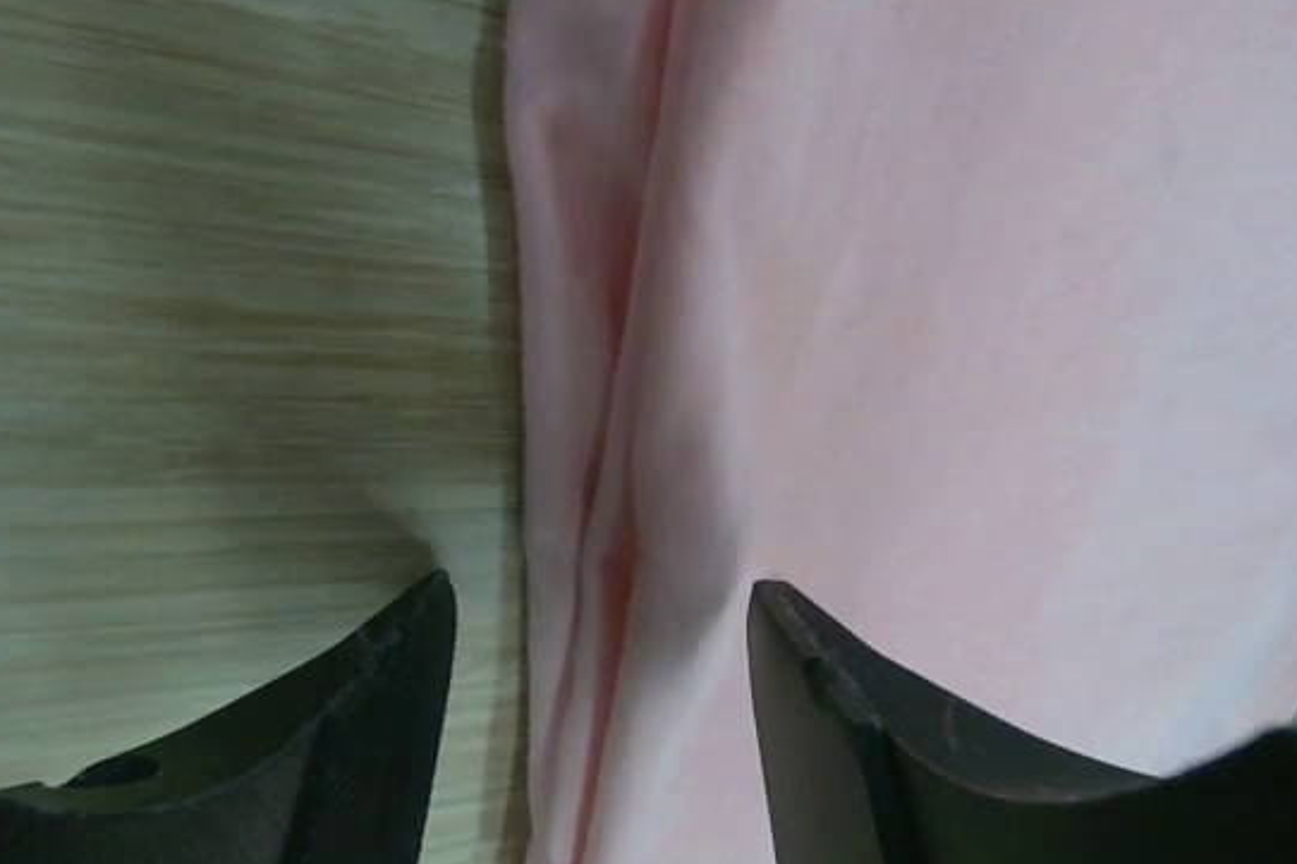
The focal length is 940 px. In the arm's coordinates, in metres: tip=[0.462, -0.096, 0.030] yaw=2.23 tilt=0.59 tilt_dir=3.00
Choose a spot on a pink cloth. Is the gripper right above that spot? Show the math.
Pink cloth: at (953, 223)
Going straight down, the gripper lands at: (603, 589)
Gap right in the picture ≈ 0.053 m
Gap up in the picture ≈ 0.054 m
Picture right, in the arm's axes = (cos(yaw), sin(yaw)) = (cos(2.23), sin(2.23)) = (-0.612, 0.790)
Picture up, in the arm's axes = (-sin(yaw), cos(yaw)) = (-0.790, -0.612)
Move = gap right × picture right + gap up × picture up = 0.053 × (-0.612, 0.790) + 0.054 × (-0.790, -0.612) = (-0.075, 0.009) m
New position = tip + move = (0.462, -0.096) + (-0.075, 0.009) = (0.387, -0.087) m
Length of the move = √((-0.075)² + 0.009²) = 0.076 m
Lined up (within 0.02 m)? 0.076 ≥ 0.02, so no
